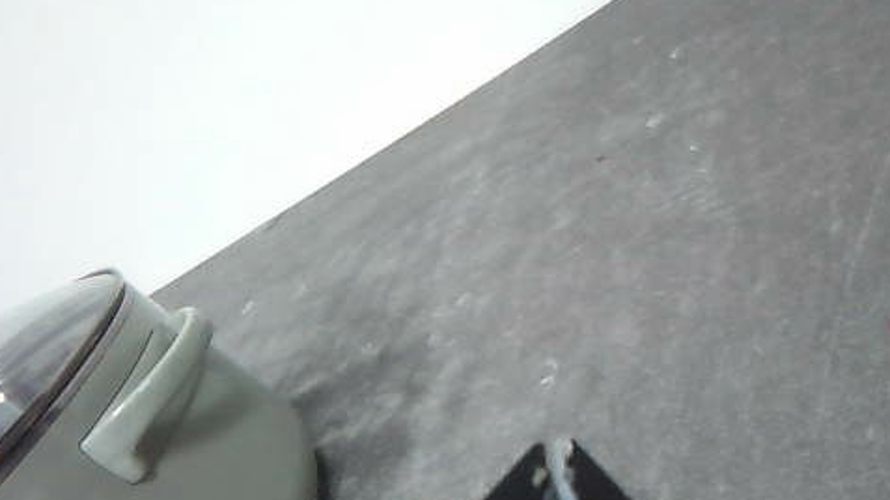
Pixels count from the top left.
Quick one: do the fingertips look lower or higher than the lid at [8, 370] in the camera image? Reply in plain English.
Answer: In the camera image, the fingertips appear lower than the lid at [8, 370].
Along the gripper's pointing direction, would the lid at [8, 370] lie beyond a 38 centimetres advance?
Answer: no
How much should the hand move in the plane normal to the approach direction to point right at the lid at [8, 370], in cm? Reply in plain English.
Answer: The sideways and vertical offset from the gripper's axis to the lid at [8, 370] is 28.0 centimetres left and 11.7 centimetres down.
